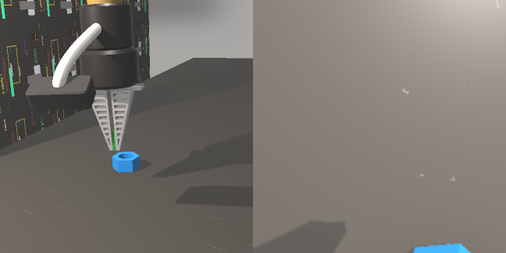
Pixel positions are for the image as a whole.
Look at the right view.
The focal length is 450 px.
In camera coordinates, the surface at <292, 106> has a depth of 7.7 inches.
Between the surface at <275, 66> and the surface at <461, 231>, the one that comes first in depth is the surface at <275, 66>.
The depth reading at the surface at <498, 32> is 6.1 inches.
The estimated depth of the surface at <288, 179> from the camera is 8.6 inches.
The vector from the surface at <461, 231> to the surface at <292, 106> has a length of 3.8 inches.
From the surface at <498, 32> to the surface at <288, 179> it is 4.7 inches.
